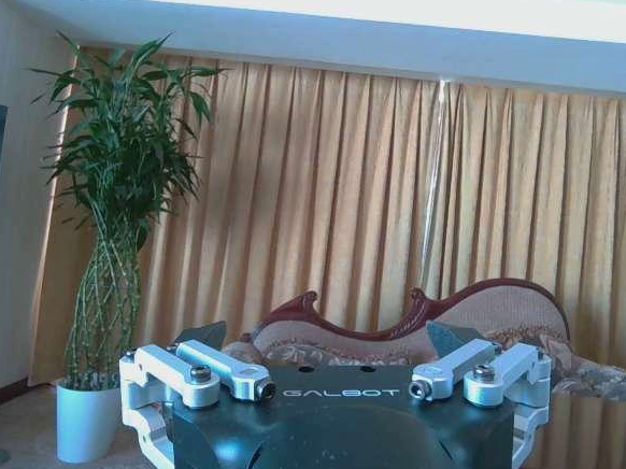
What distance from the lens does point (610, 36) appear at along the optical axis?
80.63 inches

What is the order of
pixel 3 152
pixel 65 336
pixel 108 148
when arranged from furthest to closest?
1. pixel 65 336
2. pixel 3 152
3. pixel 108 148

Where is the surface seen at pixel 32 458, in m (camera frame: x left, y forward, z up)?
(1.327, 1.973, -1.062)

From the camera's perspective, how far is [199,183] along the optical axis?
108.14 inches

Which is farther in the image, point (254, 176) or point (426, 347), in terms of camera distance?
point (254, 176)

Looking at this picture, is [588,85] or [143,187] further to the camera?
[588,85]

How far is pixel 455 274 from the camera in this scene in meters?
2.828

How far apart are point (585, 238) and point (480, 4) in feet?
5.660

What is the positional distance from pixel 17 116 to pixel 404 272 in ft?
8.292

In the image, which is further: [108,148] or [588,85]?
[588,85]

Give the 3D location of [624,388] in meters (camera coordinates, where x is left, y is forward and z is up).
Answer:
(-1.120, 1.534, -0.556)

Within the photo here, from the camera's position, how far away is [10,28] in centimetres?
228.2

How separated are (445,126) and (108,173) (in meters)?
2.106

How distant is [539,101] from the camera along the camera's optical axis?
2895 mm

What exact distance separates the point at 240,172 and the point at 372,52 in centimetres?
112.7

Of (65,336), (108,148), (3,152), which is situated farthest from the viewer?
(65,336)

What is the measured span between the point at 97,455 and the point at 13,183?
160.5 centimetres

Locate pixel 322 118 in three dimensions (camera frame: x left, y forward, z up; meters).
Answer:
(-0.061, 2.870, 0.785)

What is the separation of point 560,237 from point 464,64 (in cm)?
133.2

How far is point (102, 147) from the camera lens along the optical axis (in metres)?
2.011

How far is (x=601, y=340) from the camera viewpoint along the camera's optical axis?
2749 millimetres

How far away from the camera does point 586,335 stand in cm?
278.6

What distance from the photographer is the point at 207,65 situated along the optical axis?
9.416ft
